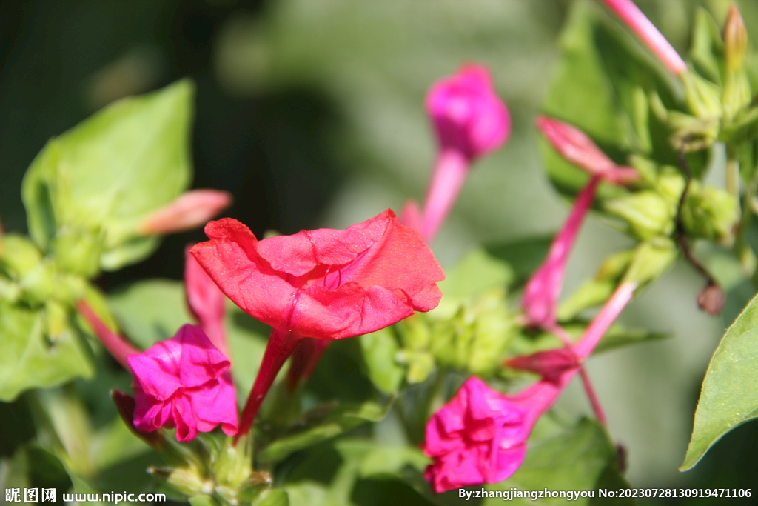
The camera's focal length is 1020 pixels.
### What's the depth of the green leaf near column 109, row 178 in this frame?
0.16 m.

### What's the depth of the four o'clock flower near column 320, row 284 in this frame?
0.12 m.

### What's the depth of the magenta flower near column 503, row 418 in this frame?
0.13 m.

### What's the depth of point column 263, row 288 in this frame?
0.11 m.

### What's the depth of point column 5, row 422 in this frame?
0.15 m.

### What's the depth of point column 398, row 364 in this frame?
0.14 m.

